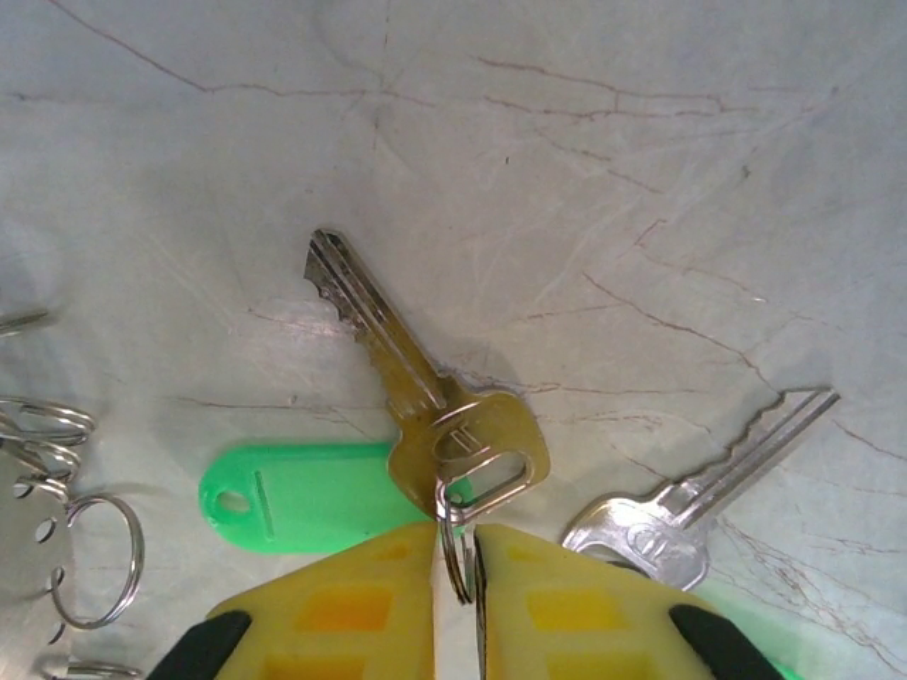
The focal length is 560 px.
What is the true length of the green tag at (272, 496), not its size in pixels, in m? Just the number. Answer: 0.039
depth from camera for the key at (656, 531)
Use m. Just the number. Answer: 0.099
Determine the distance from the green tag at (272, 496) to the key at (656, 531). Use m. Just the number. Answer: 0.069
